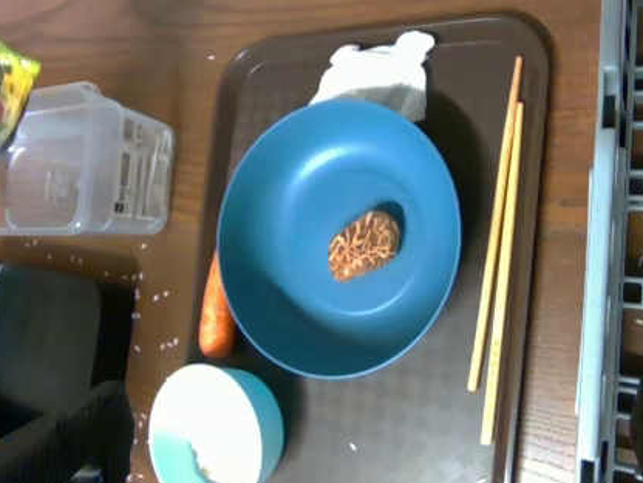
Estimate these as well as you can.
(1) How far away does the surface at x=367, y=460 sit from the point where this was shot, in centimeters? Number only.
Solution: 38.5
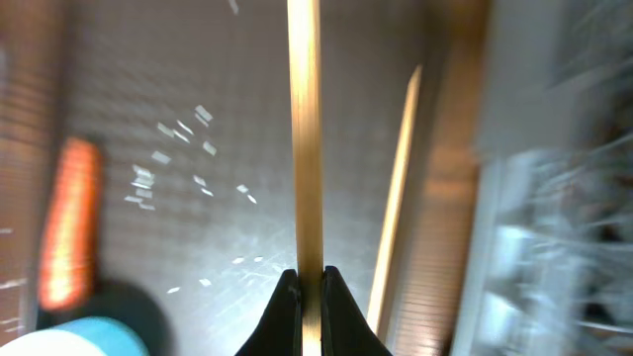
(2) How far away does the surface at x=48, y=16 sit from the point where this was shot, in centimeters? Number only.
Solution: 26.8
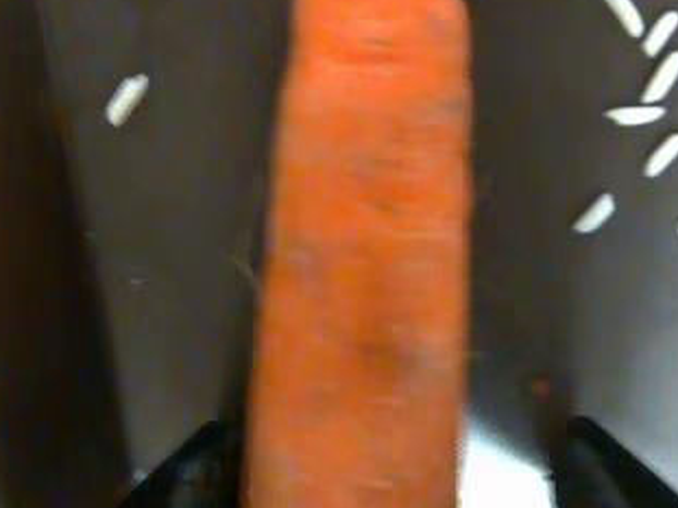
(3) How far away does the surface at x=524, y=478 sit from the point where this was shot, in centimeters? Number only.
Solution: 9.9
